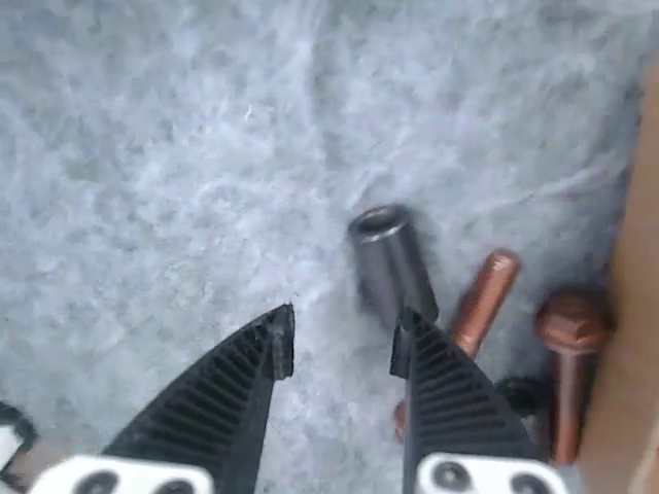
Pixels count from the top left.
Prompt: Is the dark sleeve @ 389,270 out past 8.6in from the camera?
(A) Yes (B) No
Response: B

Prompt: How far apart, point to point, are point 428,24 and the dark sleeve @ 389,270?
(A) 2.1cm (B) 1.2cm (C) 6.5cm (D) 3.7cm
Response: C

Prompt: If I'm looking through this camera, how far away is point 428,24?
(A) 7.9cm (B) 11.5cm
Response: B

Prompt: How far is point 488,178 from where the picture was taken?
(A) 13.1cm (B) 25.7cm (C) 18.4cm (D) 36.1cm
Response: A

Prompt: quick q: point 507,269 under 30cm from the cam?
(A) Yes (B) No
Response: A

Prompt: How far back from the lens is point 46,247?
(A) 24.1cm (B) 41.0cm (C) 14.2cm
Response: C

